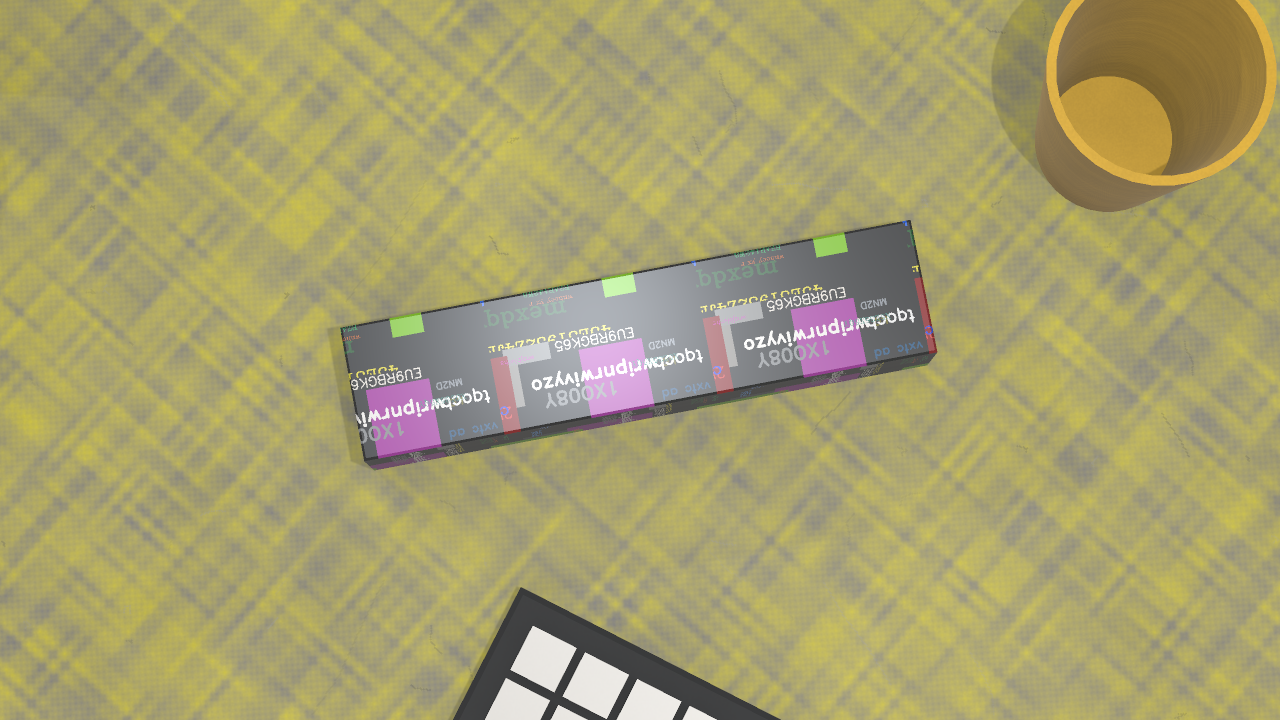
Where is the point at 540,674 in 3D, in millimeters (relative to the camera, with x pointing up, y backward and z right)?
(-102, -1012, -32)

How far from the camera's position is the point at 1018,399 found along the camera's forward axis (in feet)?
3.407

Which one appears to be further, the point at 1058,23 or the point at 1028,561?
the point at 1028,561

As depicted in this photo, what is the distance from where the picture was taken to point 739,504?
3.394 ft

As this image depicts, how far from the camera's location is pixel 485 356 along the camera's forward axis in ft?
3.285

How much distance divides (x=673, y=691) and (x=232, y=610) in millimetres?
148

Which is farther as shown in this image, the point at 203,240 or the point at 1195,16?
the point at 203,240

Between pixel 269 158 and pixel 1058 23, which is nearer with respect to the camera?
pixel 1058 23

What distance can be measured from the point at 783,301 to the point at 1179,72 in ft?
0.490

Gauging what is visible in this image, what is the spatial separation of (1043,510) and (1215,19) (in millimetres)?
176

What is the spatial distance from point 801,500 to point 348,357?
0.158 meters

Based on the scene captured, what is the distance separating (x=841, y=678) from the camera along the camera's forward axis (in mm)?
1028

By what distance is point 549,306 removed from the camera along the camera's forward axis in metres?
1.003

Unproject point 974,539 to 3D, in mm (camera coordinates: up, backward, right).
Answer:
(-59, -1033, 111)

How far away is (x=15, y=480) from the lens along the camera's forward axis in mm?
1036

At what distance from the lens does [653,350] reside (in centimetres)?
100.1

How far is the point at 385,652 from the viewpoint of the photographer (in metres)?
1.029

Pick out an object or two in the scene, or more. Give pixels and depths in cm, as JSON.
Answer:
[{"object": "box", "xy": [638, 345], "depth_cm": 100.1}]
